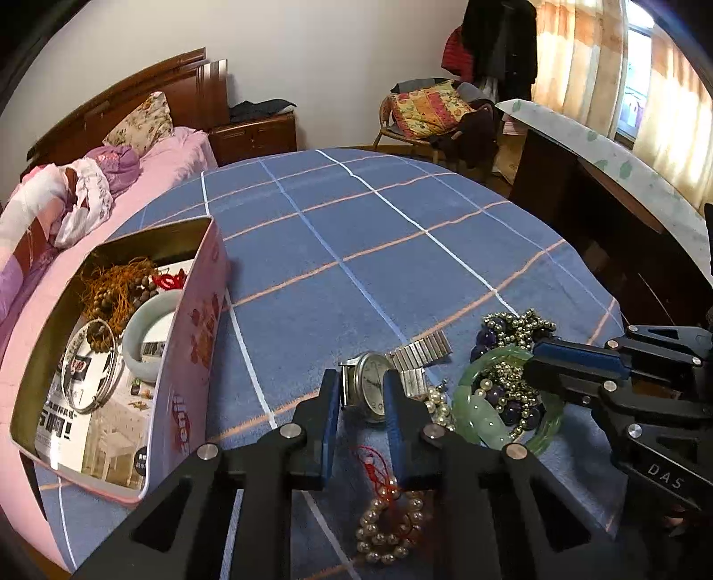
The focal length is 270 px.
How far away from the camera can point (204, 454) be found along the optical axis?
2.41 inches

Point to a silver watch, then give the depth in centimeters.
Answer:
(370, 388), 12.6 centimeters

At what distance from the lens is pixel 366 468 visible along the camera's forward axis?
0.119 meters

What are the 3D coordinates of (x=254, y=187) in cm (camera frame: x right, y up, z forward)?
(-12.8, 14.9, 29.6)

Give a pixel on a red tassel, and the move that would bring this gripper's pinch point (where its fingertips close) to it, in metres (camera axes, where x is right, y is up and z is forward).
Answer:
(370, 470), offset (0.006, -0.044, -0.013)

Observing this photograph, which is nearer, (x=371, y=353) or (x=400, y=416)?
(x=400, y=416)

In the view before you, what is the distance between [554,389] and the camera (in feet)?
0.338

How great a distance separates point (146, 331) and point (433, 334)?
0.204 metres

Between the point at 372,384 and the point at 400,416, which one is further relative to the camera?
the point at 372,384

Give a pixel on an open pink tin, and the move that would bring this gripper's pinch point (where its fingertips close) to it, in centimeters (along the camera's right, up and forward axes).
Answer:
[196,339], offset (-9.1, 1.7, 0.4)

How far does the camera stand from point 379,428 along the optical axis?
0.133 metres

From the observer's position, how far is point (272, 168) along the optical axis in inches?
13.09

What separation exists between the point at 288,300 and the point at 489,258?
175 mm

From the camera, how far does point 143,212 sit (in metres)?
0.266

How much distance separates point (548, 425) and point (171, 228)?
289mm

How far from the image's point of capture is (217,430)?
0.126 metres

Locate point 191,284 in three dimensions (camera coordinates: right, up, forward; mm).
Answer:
(-95, 13, 135)

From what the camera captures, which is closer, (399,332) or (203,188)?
(399,332)

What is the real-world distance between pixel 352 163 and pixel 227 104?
5.120 feet

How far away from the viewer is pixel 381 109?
4.051 feet

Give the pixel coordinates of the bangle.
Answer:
[464, 397]

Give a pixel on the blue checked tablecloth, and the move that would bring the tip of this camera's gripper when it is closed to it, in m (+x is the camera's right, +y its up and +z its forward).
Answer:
(357,250), offset (-0.001, 0.083, 0.096)

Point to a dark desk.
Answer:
(602, 214)
